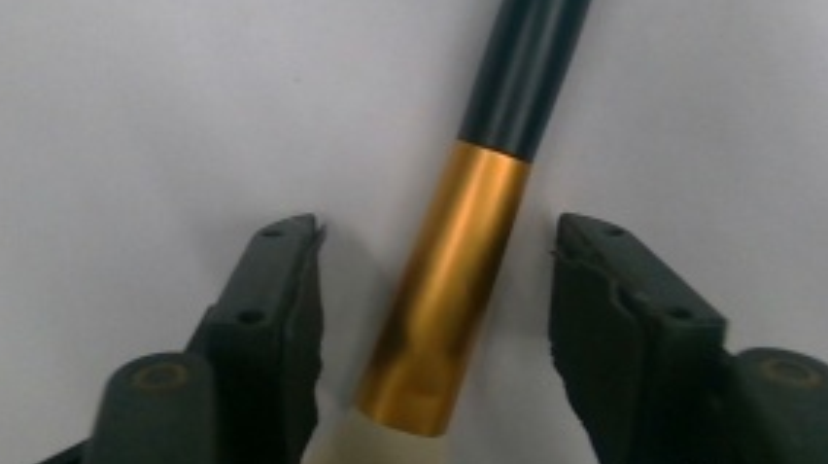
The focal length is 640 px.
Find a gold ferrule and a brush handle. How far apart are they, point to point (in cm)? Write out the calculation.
Gold ferrule: at (424, 342), depth ≈ 9.9 cm
Brush handle: at (529, 53), depth ≈ 9.5 cm
Difference across the image ≈ 4.7 cm
Depth difference = 9.9 - 9.5 = 0.4 cm
Straight-line distance = √(difference across the image² + depth difference²) = √(4.7² + 0.4²) = 4.7 cm
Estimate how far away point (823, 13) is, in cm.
10.4
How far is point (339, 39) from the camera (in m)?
0.102
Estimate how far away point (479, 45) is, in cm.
10.3
